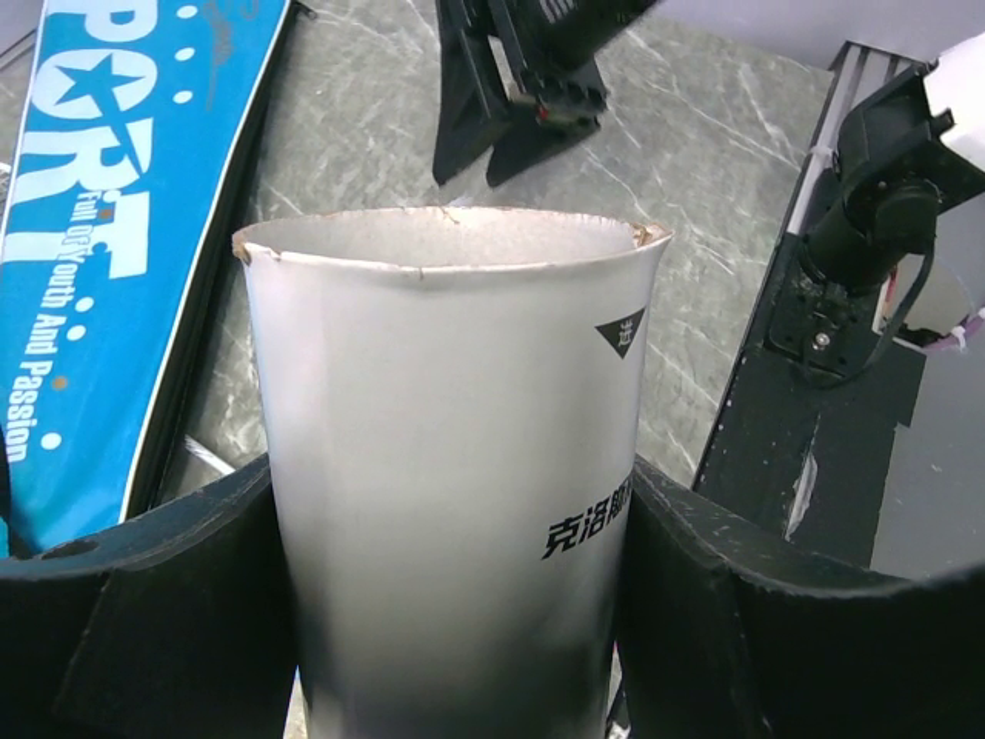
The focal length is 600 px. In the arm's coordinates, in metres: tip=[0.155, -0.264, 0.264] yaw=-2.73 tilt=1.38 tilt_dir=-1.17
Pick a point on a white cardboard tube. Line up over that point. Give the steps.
White cardboard tube: pixel (450, 353)
Where the gripper would land: (468, 595)
Gap right in the image ≈ -0.001 m
Gap up in the image ≈ -0.019 m, ignoring height (the point only appears above the landing spot because of the viewpoint)
Image right, in the arm's axes = (cos(yaw), sin(yaw)) = (cos(-2.73), sin(-2.73)) = (-0.916, -0.400)
Image up, in the arm's axes = (-sin(yaw), cos(yaw)) = (0.400, -0.916)
Move = gap right × image right + gap up × image up = -0.001 × (-0.916, -0.400) + (-0.019) × (0.400, -0.916) = (-0.007, 0.018) m
New position = tip + move = (0.155, -0.264) + (-0.007, 0.018) = (0.148, -0.246) m
Distance to move = √((-0.007)² + 0.018²) = 0.019 m
Lined up before moving (within 0.02 m)? 0.019 < 0.02, so yes
